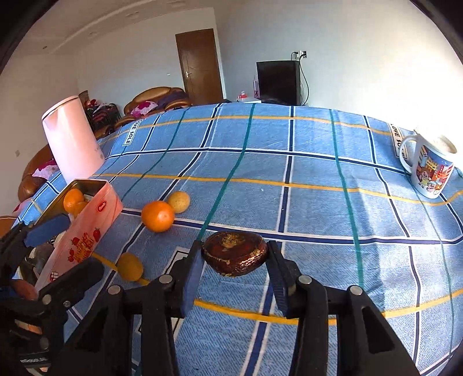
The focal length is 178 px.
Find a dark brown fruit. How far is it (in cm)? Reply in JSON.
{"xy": [234, 253], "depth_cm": 10.3}
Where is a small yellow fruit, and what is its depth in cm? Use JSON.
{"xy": [179, 201], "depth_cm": 19.4}
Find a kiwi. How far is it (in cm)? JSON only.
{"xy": [130, 266], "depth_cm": 13.1}
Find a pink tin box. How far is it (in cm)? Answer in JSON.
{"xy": [86, 228], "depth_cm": 16.1}
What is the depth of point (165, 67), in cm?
298.5
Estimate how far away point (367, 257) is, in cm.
12.4
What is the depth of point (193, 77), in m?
3.38
